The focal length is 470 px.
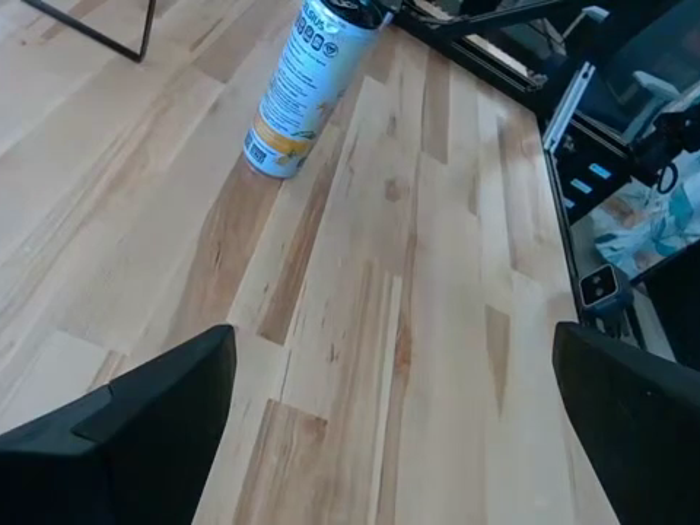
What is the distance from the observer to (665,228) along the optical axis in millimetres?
2087

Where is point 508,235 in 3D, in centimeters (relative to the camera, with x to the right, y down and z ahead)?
(18.7, -3.2, 55.8)

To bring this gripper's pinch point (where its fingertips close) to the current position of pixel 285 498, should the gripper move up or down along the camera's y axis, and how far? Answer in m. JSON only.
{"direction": "down", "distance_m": 0.121}

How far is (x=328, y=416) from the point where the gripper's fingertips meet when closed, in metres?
0.232

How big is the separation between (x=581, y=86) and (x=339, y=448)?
0.704 meters

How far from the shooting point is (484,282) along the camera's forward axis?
48.8 cm

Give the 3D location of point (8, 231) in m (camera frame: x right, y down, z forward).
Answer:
(-0.212, -0.019, 0.291)

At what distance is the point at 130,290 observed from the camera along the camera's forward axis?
1.006ft

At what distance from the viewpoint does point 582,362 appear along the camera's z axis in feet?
0.304

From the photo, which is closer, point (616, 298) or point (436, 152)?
point (616, 298)

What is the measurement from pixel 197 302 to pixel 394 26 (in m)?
0.606

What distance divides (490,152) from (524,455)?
1.376 feet

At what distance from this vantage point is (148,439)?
0.071 m

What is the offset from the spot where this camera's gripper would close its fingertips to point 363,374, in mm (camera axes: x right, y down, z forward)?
(0, 64, 247)

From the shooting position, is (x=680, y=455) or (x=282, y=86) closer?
(x=680, y=455)

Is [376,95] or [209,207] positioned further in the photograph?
[376,95]

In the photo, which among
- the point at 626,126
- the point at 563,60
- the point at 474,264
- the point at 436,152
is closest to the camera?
the point at 474,264

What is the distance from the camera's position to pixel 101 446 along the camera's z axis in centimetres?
6.0

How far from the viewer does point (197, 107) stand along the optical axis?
43.2 centimetres

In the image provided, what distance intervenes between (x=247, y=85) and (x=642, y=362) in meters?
0.477

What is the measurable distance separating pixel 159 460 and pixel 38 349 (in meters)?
0.239

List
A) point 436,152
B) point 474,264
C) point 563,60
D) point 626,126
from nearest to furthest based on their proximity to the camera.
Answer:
point 474,264, point 436,152, point 563,60, point 626,126

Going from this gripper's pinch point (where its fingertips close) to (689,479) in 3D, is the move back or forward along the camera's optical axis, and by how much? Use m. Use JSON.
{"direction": "back", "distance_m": 0.042}

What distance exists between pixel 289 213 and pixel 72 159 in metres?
0.168

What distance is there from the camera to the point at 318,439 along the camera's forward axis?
0.311 meters

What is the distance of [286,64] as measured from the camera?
1.159 ft

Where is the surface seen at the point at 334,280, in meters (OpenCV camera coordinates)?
(-0.013, 0.015, 0.395)
